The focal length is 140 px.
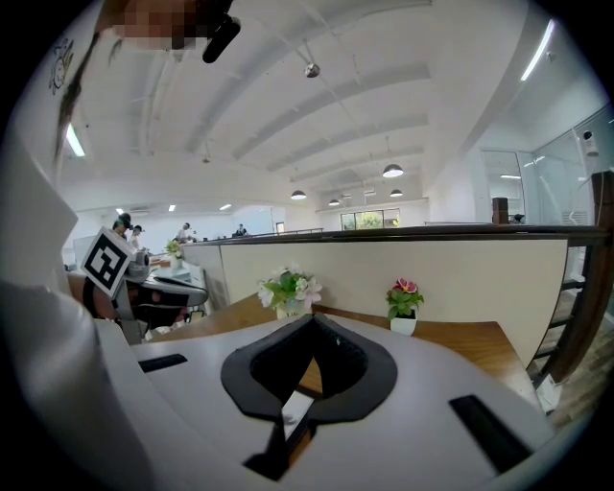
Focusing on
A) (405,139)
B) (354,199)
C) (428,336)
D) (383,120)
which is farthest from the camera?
(354,199)

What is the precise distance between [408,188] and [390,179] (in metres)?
0.689

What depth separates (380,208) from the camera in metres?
4.947

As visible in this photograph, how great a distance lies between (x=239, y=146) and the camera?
3.232m

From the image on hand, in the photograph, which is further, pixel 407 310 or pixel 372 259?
pixel 372 259

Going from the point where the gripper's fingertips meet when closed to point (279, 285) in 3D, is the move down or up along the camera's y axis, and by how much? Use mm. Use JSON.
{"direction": "down", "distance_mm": 78}

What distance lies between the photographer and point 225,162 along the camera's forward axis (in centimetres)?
363.8

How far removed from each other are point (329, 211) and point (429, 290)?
5686 mm

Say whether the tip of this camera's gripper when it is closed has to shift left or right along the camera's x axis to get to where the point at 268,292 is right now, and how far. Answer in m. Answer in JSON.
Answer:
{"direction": "left", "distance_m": 0.133}

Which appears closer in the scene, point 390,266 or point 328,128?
point 390,266

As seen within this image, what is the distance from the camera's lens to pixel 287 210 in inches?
210.01

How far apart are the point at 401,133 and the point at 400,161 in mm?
1161

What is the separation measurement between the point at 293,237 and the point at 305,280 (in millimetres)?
249

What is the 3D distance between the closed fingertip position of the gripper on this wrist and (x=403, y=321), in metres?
0.335

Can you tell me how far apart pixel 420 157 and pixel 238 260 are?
541.1 cm

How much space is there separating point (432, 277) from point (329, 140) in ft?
14.069

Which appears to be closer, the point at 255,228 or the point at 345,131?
the point at 345,131

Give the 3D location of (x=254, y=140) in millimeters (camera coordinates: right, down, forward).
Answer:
(-1554, -2689, 3172)

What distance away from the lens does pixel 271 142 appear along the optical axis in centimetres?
341.3

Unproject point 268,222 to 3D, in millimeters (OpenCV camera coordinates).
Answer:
(-1706, -751, 5213)

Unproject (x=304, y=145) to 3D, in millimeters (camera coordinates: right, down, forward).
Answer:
(-271, -2787, 3663)

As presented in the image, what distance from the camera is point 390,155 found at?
372.3cm

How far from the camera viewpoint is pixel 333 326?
89 millimetres

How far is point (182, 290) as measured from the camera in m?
0.163

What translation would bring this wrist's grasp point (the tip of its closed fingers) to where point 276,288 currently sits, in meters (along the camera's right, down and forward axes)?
(-0.106, 0.084, 0.315)

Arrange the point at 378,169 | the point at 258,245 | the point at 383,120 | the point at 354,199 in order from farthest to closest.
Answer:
the point at 354,199 > the point at 378,169 > the point at 383,120 > the point at 258,245

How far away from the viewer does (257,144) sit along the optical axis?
10.814ft
